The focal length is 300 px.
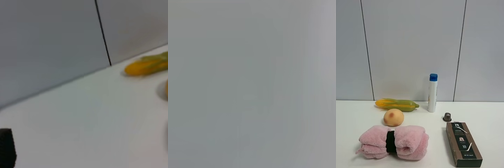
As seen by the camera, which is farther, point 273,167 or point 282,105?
point 282,105

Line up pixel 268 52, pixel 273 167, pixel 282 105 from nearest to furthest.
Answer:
pixel 273 167
pixel 282 105
pixel 268 52

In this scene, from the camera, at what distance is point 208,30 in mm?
531

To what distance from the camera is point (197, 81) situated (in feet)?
1.507

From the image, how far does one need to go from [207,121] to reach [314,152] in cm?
14.8

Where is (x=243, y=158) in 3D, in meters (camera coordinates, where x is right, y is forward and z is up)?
(-0.011, 0.379, -0.093)

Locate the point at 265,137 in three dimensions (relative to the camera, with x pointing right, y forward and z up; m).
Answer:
(0.018, 0.397, -0.071)

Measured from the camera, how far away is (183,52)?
499mm

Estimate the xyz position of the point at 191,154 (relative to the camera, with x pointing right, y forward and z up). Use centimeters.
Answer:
(-7.8, 38.4, -9.0)

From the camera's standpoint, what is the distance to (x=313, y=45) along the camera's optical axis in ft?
1.671

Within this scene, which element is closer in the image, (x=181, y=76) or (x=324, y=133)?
(x=324, y=133)

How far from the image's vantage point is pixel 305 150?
387 millimetres

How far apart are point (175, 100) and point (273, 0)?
28.3cm

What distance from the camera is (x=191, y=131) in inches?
15.93

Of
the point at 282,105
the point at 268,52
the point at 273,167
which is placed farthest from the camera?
the point at 268,52

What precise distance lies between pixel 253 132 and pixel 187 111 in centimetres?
10.2

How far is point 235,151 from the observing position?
0.386 m

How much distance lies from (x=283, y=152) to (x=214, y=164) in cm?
8.8

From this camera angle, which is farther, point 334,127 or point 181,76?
point 181,76

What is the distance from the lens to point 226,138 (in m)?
0.397

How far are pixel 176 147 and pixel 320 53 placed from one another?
0.272m

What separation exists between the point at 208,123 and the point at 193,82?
8.0 centimetres

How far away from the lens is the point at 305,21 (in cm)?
54.6
